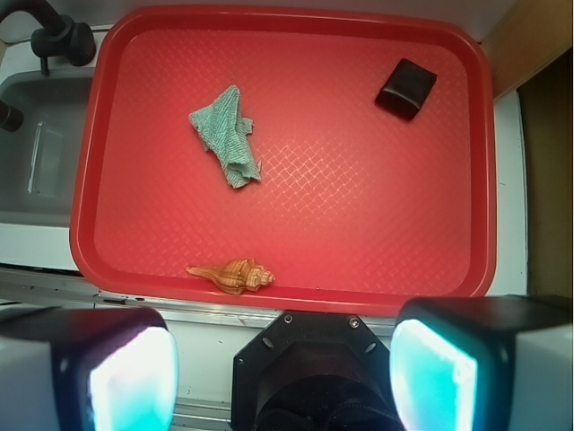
How much jaw opening does the black block require, in inches?
Answer:
About 1.6 inches.
distance camera the shell
Report lengths in inches.
Answer:
About 10.8 inches.
Depth to the blue cloth, please. Report lengths in inches.
Answer:
About 10.8 inches.
